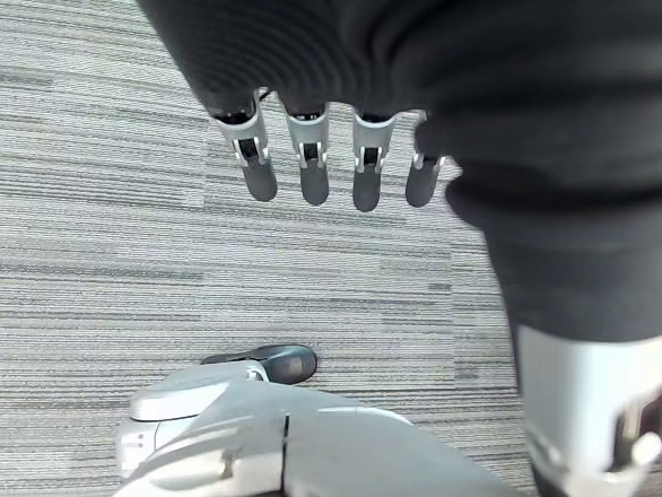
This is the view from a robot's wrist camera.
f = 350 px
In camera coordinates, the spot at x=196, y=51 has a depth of 3.3 inches.
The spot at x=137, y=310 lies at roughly 20.1 inches from the camera.
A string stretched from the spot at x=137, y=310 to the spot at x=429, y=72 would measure 21.8 inches.
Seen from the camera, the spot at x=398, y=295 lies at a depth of 22.9 inches.
